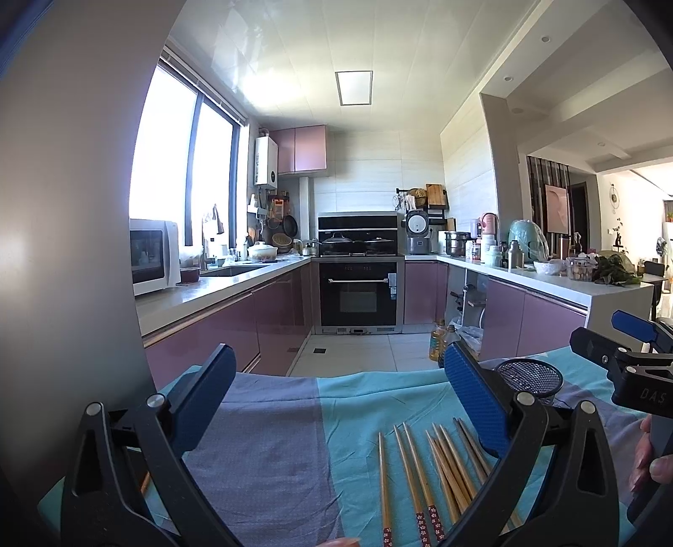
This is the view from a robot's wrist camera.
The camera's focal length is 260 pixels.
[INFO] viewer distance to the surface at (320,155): 258.3 cm.
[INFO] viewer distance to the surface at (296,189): 285.0 cm.
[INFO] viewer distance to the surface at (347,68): 149.9 cm.
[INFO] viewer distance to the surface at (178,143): 131.6 cm.
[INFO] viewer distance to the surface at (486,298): 136.7 cm.
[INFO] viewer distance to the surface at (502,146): 155.1 cm.
